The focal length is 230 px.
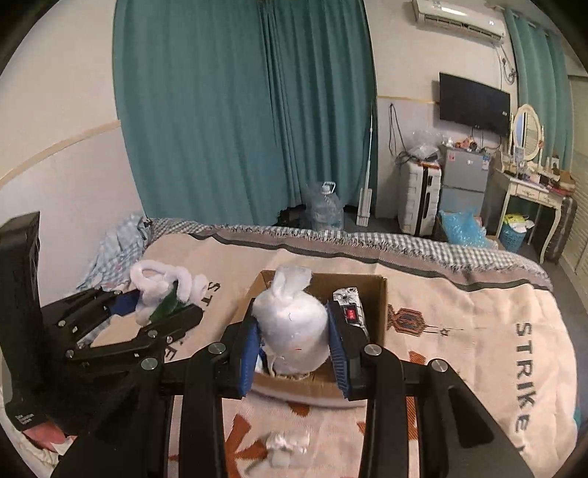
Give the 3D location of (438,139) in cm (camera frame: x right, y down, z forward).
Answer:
(113.1, -79.1, 140.4)

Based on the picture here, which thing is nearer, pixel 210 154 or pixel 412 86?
pixel 210 154

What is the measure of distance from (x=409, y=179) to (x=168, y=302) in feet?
5.525

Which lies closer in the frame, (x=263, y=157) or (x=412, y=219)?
(x=412, y=219)

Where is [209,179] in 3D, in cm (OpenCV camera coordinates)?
(-50.4, -35.6, 126.1)

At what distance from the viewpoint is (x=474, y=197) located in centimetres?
131.1

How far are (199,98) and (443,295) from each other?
55.73 inches

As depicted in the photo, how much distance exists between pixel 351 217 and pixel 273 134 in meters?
1.069

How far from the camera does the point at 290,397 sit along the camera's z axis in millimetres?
258

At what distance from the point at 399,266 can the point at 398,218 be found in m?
1.609

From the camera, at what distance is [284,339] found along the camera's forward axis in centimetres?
9.6

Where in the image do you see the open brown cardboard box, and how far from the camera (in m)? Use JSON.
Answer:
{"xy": [372, 290], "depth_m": 0.352}

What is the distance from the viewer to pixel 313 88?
5.716 feet

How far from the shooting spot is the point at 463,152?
3.985 ft

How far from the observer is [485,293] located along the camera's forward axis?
1.183 ft

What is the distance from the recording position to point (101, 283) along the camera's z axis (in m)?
0.452

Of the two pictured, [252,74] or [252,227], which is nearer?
[252,227]

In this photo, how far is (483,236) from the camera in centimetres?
111.7

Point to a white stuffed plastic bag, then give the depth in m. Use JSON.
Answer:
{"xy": [290, 324], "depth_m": 0.097}
